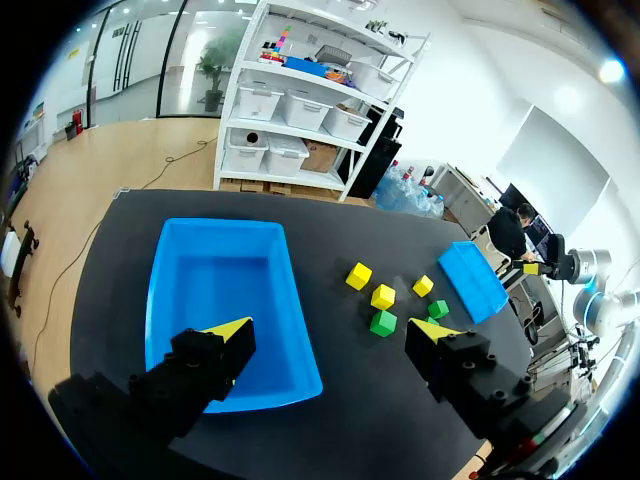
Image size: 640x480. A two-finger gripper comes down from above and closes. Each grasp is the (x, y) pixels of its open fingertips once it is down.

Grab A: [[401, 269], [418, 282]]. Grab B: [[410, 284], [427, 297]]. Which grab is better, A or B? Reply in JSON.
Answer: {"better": "B", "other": "finger_hits_object"}

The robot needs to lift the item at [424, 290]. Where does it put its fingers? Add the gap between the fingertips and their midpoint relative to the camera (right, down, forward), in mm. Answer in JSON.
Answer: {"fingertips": [[411, 280], [428, 296]], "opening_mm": 53, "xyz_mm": [196, 95, 423]}

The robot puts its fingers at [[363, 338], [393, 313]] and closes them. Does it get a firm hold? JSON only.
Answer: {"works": true}

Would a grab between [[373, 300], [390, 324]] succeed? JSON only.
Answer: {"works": false, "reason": "slips"}

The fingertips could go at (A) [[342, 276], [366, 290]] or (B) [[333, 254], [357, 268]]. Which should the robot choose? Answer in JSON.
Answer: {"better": "A", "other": "finger_hits_object"}

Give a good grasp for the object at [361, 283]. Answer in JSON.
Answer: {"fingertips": [[343, 271], [368, 286]]}

